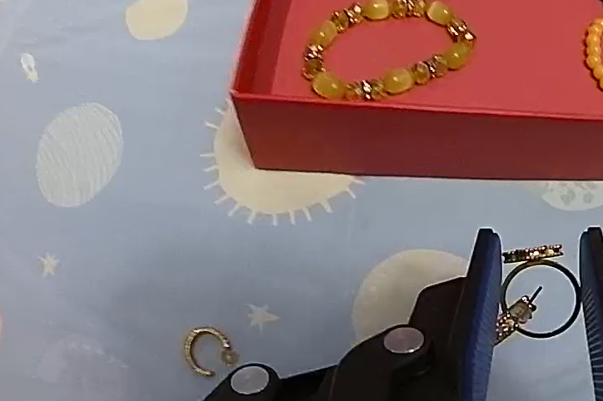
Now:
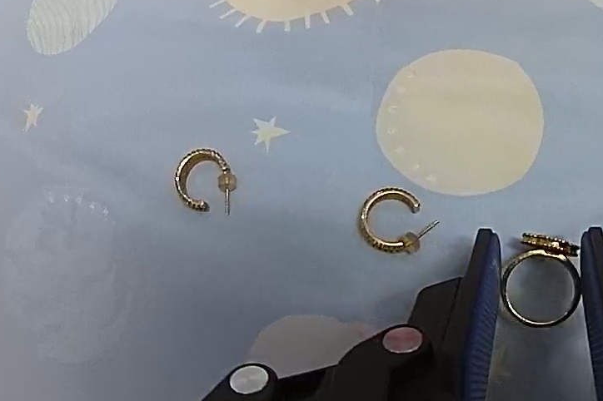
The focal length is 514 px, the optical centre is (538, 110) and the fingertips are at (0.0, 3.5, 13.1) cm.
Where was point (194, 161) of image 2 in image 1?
[199, 335]
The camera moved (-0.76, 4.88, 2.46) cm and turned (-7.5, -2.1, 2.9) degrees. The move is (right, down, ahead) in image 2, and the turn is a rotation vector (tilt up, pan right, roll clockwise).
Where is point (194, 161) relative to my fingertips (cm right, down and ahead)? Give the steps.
Same point in image 1: (199, 335)
Lens distortion: too large to triangulate
Depth by eye: about 12.2 cm
Right of the camera: about -9.8 cm
Down from the camera: about 1.5 cm
From the fingertips = (right, down, depth) - fingertips = (-9.8, 1.5, 12.2) - (0.0, 3.5, 13.1) = (-9.8, -2.0, -0.9) cm
Between the fingers? no
